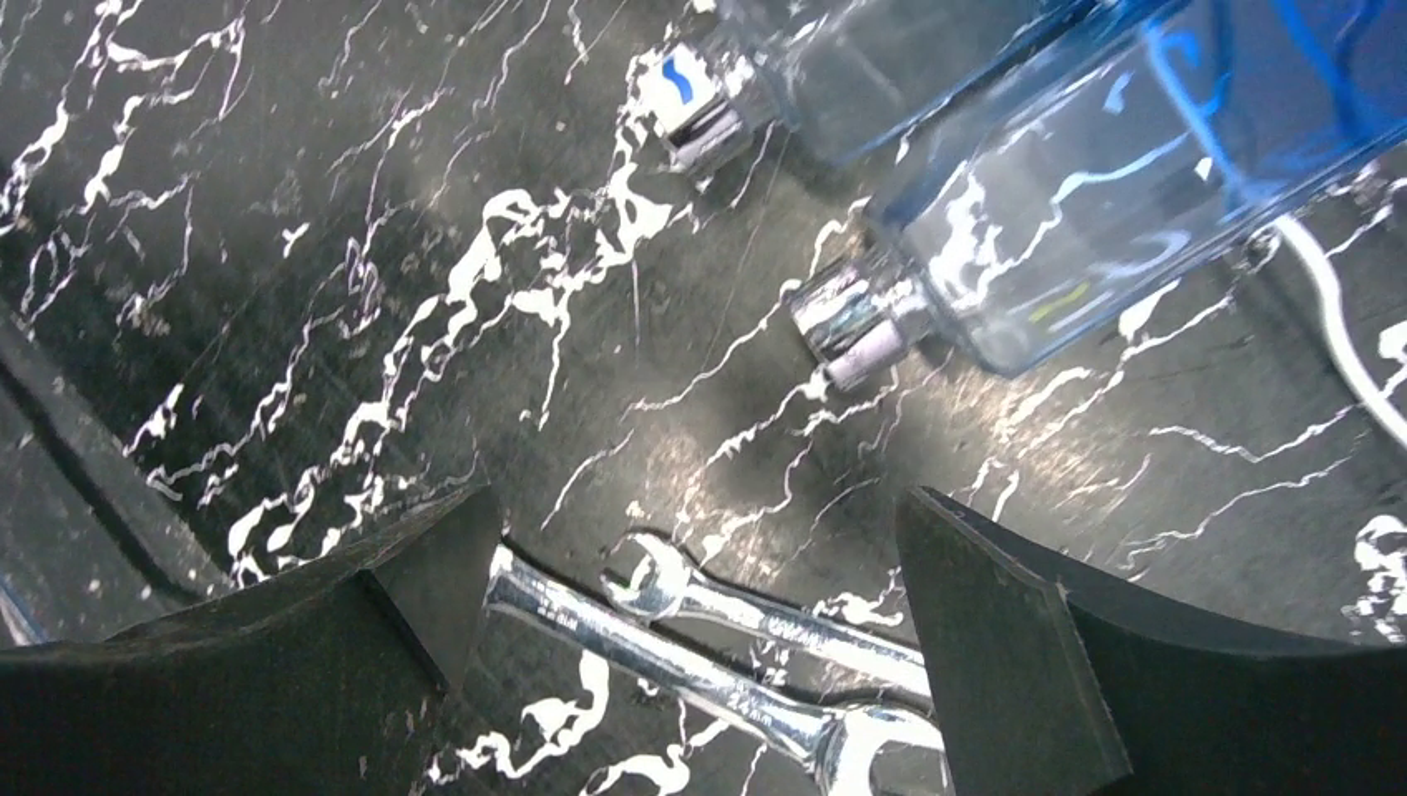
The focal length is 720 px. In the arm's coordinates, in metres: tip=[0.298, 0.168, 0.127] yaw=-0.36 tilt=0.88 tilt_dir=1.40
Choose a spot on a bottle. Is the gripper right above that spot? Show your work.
Bottle: at (1170, 128)
Spot straight below the gripper: (764, 454)
Offset right in the picture ≈ 0.103 m
Offset up in the picture ≈ 0.081 m
Picture right, in the arm's axes = (cos(yaw), sin(yaw)) = (cos(-0.36), sin(-0.36)) = (0.936, -0.352)
Picture up, in the arm's axes = (-sin(yaw), cos(yaw)) = (0.352, 0.936)
Move = offset right * picture right + offset up * picture up = 0.103 * (0.936, -0.352) + 0.081 * (0.352, 0.936) = (0.125, 0.040) m
Target = tip + move = (0.298, 0.168) + (0.125, 0.040) = (0.423, 0.208) m
Distance to move = sqrt(0.125^2 + 0.040^2) = 0.131 m
Lined up (within 0.02 m)? 0.131 >= 0.02, so no
